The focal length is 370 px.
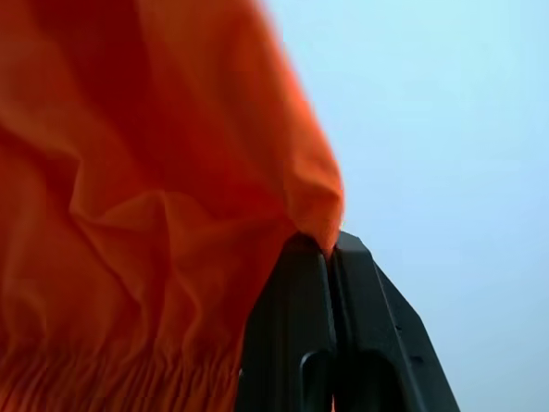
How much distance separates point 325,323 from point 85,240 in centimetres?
8.0

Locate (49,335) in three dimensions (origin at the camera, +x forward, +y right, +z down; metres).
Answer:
(0.109, -0.067, 0.039)

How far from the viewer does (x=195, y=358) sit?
10.3cm

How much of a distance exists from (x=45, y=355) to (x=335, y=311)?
92 millimetres

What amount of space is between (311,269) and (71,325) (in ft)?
0.26

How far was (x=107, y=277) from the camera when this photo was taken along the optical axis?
0.11 meters

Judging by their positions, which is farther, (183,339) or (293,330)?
(183,339)

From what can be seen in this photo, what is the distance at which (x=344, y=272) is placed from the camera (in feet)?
0.24

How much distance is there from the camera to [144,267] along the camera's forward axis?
0.11 m

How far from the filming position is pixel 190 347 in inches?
4.07

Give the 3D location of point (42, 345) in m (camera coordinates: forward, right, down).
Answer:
(0.109, -0.070, 0.042)

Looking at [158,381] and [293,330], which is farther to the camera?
[158,381]

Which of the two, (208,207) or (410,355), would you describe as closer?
(410,355)

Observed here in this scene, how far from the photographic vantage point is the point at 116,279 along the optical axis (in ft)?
0.36

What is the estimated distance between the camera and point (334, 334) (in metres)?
0.06

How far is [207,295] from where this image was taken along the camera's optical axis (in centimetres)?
10.4

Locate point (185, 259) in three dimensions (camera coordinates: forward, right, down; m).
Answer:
(0.104, -0.025, 0.015)

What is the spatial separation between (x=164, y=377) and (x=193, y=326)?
0.051 ft

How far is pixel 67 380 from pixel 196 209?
0.06 meters

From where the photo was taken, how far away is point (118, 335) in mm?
108
